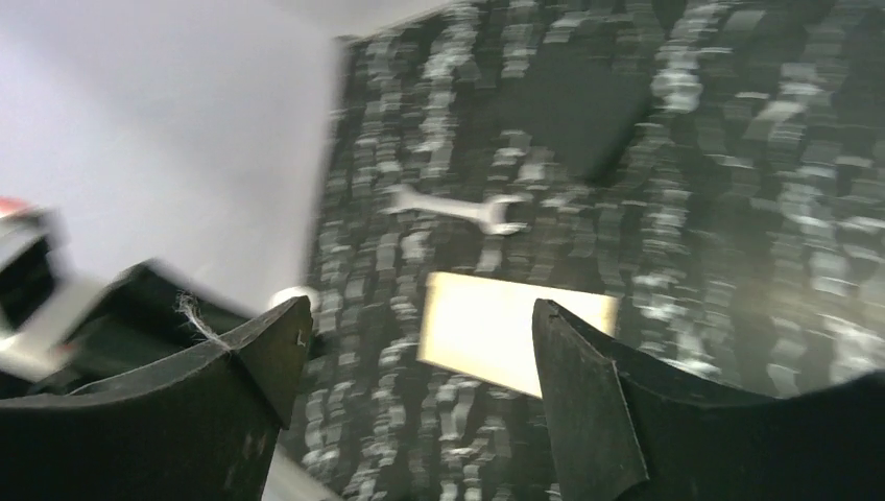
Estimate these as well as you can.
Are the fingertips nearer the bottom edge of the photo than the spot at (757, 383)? No.
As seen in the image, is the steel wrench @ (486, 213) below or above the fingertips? The steel wrench @ (486, 213) appears above the fingertips in the image.
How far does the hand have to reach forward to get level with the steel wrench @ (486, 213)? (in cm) Roughly 29.3 centimeters.
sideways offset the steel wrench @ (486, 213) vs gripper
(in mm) It comes to 62 millimeters right.
